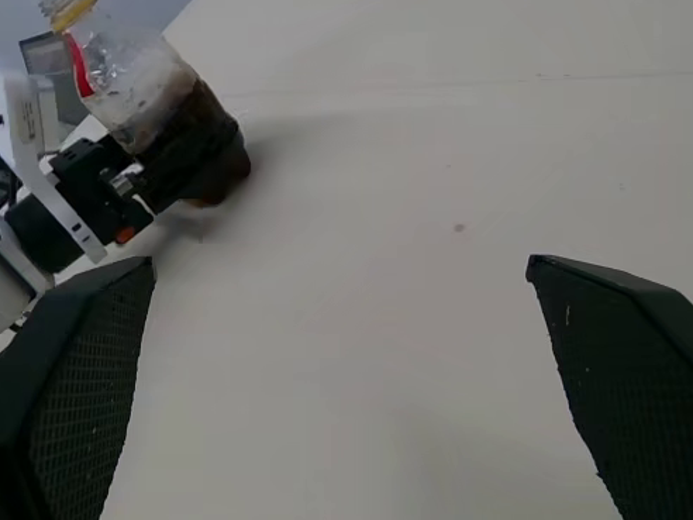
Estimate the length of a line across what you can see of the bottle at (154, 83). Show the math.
Actual size ≈ 6.1 cm
Endpoints: (99, 119), (187, 63)
Apparent size = √((187 − 99)² + (119 − 63)²) = 104 px
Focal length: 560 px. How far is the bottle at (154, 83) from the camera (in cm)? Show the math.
Depth = focal length × actual size / apparent size = 560 × 6.1 / 104 = 32.8 cm
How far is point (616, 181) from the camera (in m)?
0.228
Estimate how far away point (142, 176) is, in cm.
32.9
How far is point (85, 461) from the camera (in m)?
0.069
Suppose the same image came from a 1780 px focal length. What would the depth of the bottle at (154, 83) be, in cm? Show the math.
Depth = focal length × actual size / apparent size = 1780 × 6.1 / 104 = 104.4 cm
